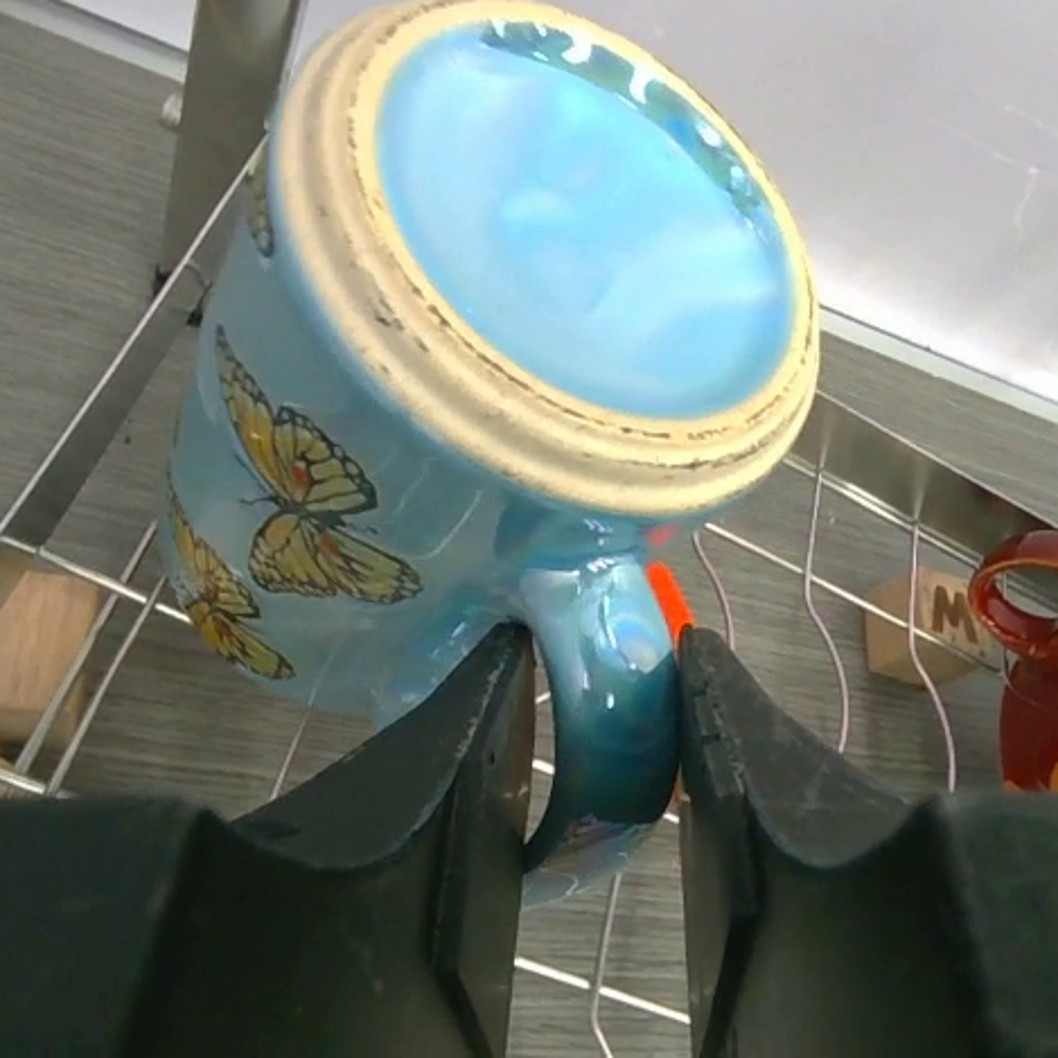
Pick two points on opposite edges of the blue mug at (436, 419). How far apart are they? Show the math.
True span ≈ 6.5 cm
Endpoints: (200, 336), (708, 515)
Span in pixels = √((708 - 200)² + (515 - 336)²) = 539 px
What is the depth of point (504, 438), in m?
0.104
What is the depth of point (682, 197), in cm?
13.0
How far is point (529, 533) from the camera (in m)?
0.114
